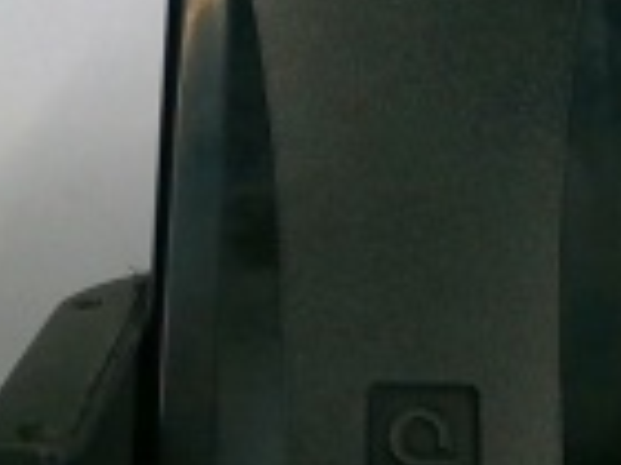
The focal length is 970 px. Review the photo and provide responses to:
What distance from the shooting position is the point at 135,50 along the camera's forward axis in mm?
194

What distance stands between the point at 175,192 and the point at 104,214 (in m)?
0.10

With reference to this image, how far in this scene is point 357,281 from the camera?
0.08 meters

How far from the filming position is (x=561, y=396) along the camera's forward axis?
0.254 ft

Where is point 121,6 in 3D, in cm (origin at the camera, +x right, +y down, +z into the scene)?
(-3.8, -4.5, 19.8)

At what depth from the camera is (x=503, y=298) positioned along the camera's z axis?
80 mm

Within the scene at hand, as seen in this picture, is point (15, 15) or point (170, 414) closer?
point (170, 414)

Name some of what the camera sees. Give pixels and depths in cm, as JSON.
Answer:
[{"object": "black whiteboard eraser", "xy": [405, 400], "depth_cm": 7.7}]

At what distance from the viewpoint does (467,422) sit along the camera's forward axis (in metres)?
0.08

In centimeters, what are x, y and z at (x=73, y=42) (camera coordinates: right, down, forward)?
(-4.7, -3.8, 19.4)

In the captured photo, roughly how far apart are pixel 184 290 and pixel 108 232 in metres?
0.10

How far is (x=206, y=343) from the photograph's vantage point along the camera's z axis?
0.08 meters

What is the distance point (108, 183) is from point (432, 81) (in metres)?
0.11

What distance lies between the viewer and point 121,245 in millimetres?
177

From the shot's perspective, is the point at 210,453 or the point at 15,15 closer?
the point at 210,453

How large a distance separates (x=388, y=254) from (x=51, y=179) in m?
0.12

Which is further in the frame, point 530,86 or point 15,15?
point 15,15

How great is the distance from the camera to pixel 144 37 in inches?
7.68
